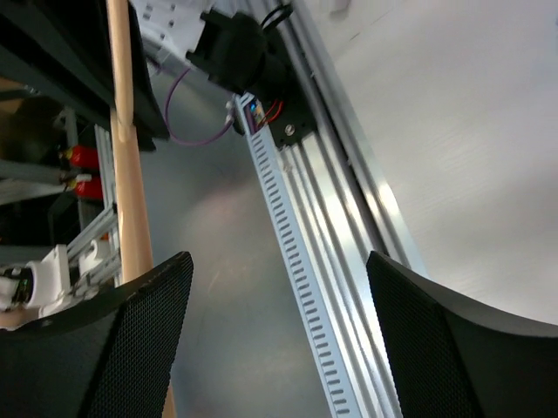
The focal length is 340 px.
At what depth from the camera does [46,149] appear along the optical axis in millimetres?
2560

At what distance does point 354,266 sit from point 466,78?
24.1cm

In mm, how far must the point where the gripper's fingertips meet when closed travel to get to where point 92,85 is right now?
116

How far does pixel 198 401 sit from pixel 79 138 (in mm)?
2531

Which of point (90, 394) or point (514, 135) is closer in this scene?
point (90, 394)

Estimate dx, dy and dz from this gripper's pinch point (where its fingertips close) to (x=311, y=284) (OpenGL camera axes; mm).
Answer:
(40, -75, -300)

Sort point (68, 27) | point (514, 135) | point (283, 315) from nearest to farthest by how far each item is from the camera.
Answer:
point (68, 27), point (514, 135), point (283, 315)

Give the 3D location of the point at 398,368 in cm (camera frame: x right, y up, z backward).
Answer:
(3.8, -5.1, -11.0)

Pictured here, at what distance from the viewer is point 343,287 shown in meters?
0.421

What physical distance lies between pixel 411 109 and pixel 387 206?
0.116 meters

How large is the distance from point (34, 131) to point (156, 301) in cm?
316.2

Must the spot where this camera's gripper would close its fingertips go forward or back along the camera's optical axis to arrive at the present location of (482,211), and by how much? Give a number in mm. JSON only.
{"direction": "forward", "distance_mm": 189}

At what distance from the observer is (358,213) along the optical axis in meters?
0.418

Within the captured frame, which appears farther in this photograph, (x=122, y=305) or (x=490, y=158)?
(x=490, y=158)

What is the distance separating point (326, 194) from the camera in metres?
0.448

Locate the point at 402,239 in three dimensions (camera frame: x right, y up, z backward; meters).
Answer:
(0.135, -0.030, -0.385)

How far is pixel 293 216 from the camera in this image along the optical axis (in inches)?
18.78

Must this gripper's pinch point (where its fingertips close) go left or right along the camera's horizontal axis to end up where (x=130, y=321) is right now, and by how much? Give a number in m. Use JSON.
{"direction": "left", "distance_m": 0.038}

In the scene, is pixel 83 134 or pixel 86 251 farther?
pixel 83 134

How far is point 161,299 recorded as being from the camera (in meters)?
0.111

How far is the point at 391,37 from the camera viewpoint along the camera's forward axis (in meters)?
0.414

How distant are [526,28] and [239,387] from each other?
56.4 cm

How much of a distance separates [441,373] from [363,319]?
338mm

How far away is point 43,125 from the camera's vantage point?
2.637 metres

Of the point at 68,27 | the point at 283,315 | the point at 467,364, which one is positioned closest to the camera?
the point at 467,364

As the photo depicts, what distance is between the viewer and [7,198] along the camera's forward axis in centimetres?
208.9

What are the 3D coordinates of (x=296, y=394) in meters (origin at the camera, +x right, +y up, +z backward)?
(0.019, -0.240, -0.446)
